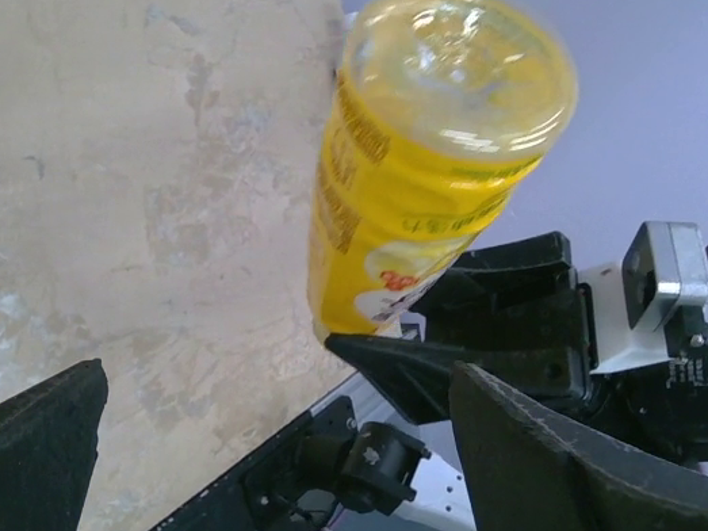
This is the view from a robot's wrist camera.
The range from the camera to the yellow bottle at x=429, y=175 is 6 inches.
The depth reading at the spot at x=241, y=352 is 24 inches.
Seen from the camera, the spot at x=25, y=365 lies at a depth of 17 inches.
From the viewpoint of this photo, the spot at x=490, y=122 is 6 inches away.
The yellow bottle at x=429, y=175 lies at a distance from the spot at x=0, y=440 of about 5 inches.
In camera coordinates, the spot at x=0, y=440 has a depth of 4 inches.
